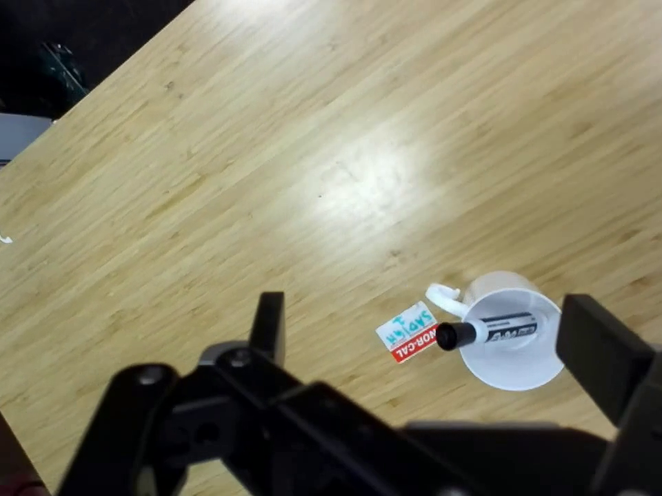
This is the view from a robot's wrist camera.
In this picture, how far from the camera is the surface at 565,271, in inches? 16.2 inches.
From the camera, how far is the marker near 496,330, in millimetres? 346 millimetres.
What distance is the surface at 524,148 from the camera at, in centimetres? 40.5 centimetres.
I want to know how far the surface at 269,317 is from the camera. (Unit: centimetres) 13.7 centimetres.
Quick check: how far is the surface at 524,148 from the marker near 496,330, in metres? 0.154 metres.
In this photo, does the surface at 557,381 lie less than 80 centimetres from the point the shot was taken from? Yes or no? Yes.
